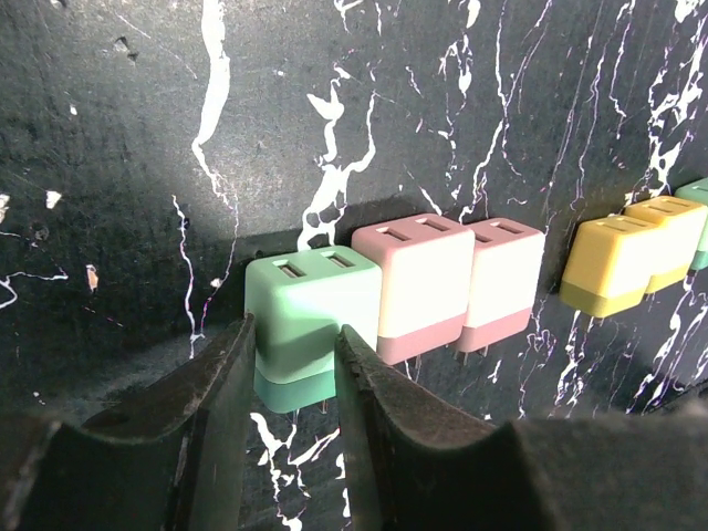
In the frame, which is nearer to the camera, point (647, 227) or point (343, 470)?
point (343, 470)

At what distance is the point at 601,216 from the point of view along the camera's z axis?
269 millimetres

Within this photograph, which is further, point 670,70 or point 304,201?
point 670,70

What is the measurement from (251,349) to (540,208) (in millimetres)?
163

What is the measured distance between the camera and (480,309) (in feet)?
0.62

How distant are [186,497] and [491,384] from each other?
24.2cm

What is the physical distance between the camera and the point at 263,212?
0.15 m

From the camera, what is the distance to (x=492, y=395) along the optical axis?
283 millimetres

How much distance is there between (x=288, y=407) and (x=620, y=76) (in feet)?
0.67

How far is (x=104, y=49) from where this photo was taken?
0.11 m

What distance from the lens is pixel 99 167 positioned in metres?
0.12

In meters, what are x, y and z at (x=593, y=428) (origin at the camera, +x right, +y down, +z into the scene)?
(0.017, 0.011, 0.035)

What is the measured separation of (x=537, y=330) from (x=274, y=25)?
22.2 cm

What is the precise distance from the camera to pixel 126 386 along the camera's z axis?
0.14 meters

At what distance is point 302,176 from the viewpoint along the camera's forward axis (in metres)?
0.15

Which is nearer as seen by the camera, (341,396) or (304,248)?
(341,396)

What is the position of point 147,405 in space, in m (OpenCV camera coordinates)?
(-0.035, 0.023, 0.076)

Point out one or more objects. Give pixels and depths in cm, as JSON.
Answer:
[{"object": "pink cube", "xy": [414, 282], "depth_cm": 16.2}]
